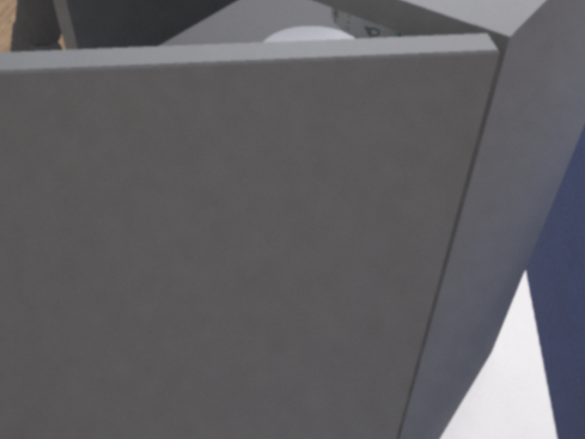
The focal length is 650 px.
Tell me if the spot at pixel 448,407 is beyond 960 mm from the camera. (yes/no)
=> No.
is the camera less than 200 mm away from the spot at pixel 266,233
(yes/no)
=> No.
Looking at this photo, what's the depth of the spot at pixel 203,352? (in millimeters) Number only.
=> 374
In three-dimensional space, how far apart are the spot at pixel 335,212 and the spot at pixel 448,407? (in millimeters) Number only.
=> 477
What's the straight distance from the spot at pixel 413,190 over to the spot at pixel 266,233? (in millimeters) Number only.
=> 71
